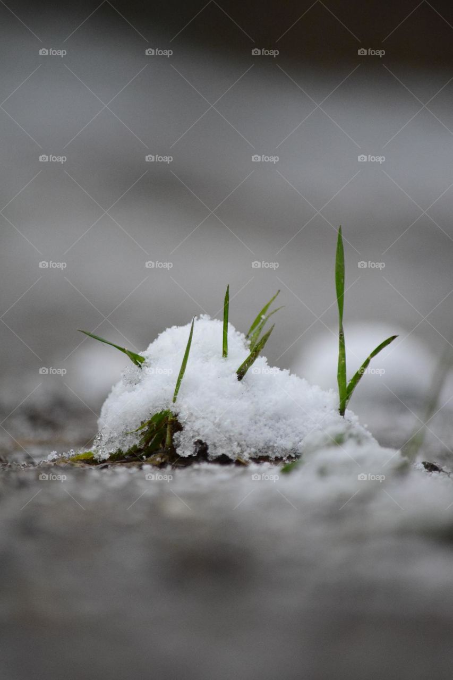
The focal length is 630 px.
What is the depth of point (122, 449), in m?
0.20
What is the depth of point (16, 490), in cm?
18.8
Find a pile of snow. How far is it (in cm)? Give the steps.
Pixel: (222, 400)
Opposite edges: (114, 385), (369, 434)
Apparent size = √((369 − 114)² + (434 − 385)²) = 260 px
True size ≈ 8.0 cm
Depth = focal length × true size ÷ apparent size = 630 × 8.0 ÷ 260 = 19.4 cm
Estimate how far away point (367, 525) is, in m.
0.17
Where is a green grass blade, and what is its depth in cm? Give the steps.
Pixel: (341, 331)
Opposite edges: (339, 228), (342, 414)
Apparent size = √((342 − 339)² + (414 − 228)²) = 186 px
True size ≈ 5.7 cm
Depth = focal length × true size ÷ apparent size = 630 × 5.7 ÷ 186 = 19.3 cm
